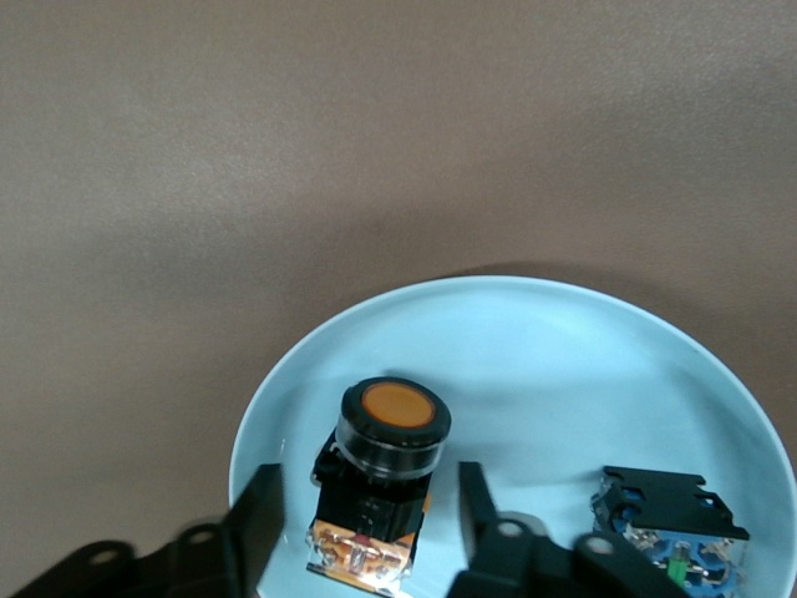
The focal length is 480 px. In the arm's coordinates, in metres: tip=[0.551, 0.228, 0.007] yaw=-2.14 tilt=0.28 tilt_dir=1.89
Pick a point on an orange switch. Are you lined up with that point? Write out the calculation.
Orange switch: at (380, 481)
Spot straight below the gripper: (372, 486)
Gap right in the image ~ 0.007 m
Gap up in the image ~ 0.014 m
Image right, in the arm's axes = (cos(yaw), sin(yaw)) = (cos(-2.14), sin(-2.14)) = (-0.539, -0.842)
Image up, in the arm's axes = (-sin(yaw), cos(yaw)) = (0.842, -0.539)
Move = gap right * image right + gap up * image up = 0.007 * (-0.539, -0.842) + 0.014 * (0.842, -0.539) = (0.008, -0.013) m
Goal = tip + move = (0.551, 0.228) + (0.008, -0.013) = (0.559, 0.215) m
Distance to move = sqrt(0.008**2 + (-0.013)**2) = 0.015 m
Lined up (within 0.02 m)? 0.015 < 0.02, so yes
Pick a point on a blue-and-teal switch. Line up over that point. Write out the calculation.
Blue-and-teal switch: at (668, 530)
Spot straight below the gripper: (372, 486)
Gap right in the image ~ 0.090 m
Gap up in the image ~ 0.003 m
Image right, in the arm's axes = (cos(yaw), sin(yaw)) = (cos(-2.14), sin(-2.14)) = (-0.539, -0.842)
Image up, in the arm's axes = (-sin(yaw), cos(yaw)) = (0.842, -0.539)
Move = gap right * image right + gap up * image up = 0.090 * (-0.539, -0.842) + 0.003 * (0.842, -0.539) = (-0.046, -0.077) m
Goal = tip + move = (0.551, 0.228) + (-0.046, -0.077) = (0.505, 0.151) m
Distance to move = sqrt((-0.046)**2 + (-0.077)**2) = 0.090 m
Lined up before moving (within 0.02 m)? 0.090 >= 0.02, so no
